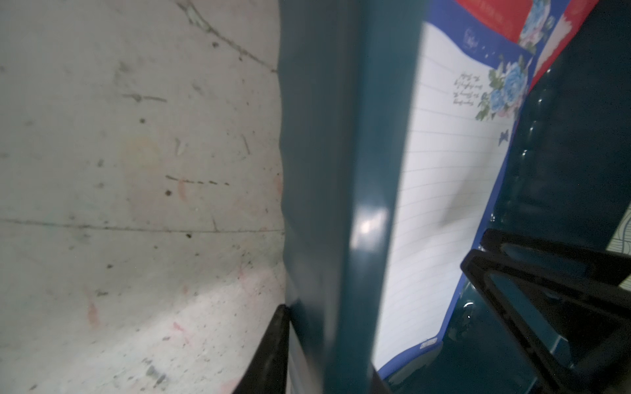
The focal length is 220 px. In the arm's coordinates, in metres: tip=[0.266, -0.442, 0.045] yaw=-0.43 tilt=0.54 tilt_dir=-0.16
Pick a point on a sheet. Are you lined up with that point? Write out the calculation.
Sheet: at (443, 187)
Where the gripper would land: (286, 278)
Gap right in the image ≈ 0.087 m
Gap up in the image ≈ 0.040 m
Image right, in the arm's axes = (cos(yaw), sin(yaw)) = (cos(-0.43), sin(-0.43)) = (0.909, -0.417)
Image up, in the arm's axes = (-sin(yaw), cos(yaw)) = (0.417, 0.909)
Move = gap right × image right + gap up × image up = 0.087 × (0.909, -0.417) + 0.040 × (0.417, 0.909) = (0.096, 0.000) m
New position = tip + move = (0.266, -0.442) + (0.096, 0.000) = (0.362, -0.442) m
Length of the move = √(0.096² + 0.000²) = 0.096 m
Lined up (within 0.02 m)? 0.096 ≥ 0.02, so no
